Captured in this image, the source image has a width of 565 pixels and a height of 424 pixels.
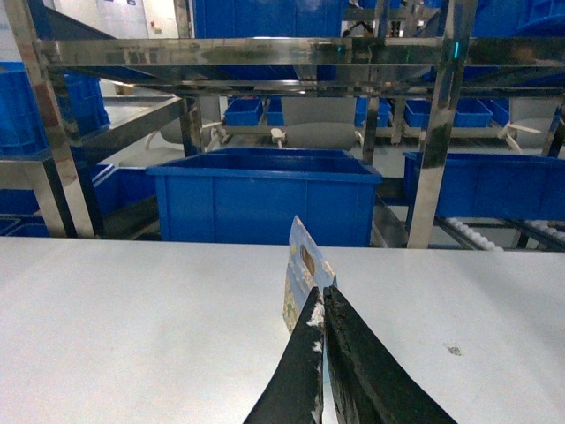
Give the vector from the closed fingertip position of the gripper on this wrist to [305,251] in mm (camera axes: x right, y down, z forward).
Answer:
(5, 12, 293)

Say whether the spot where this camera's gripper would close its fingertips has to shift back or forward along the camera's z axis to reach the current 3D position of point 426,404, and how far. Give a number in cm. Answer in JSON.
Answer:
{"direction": "back", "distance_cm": 3.8}

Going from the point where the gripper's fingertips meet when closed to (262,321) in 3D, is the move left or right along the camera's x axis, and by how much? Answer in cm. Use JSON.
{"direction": "left", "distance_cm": 4.9}

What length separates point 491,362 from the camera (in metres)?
0.43

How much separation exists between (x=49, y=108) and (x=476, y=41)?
68.0 centimetres

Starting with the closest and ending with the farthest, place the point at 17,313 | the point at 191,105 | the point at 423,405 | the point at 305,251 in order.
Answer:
1. the point at 423,405
2. the point at 305,251
3. the point at 17,313
4. the point at 191,105

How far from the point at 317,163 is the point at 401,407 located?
958 mm

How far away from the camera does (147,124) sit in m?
1.00

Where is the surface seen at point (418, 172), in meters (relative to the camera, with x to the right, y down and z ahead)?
(0.216, -0.080, 0.608)

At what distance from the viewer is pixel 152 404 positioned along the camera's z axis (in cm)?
37.8

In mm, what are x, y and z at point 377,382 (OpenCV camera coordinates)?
(16, 31, 67)

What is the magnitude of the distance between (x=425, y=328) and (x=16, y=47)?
748 mm

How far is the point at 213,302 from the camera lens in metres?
0.52

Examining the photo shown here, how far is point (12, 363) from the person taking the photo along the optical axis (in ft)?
1.39

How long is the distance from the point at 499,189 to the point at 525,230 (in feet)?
0.47

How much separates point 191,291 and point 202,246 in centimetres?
12.5

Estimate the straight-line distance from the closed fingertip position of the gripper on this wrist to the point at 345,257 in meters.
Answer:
0.54

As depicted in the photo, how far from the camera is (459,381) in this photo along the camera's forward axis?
0.40m

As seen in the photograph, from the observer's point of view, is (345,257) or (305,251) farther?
(345,257)

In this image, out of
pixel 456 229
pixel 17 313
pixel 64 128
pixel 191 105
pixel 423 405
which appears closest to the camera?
pixel 423 405

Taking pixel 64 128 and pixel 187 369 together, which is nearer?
pixel 187 369

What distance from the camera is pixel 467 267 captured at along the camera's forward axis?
0.60 meters

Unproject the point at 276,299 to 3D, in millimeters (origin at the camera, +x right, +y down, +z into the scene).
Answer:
(-23, 117, 528)

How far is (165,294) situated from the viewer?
53.8 centimetres

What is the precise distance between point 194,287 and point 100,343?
0.15 metres

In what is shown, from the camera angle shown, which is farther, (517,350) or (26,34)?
(26,34)

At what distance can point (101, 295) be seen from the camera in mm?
537
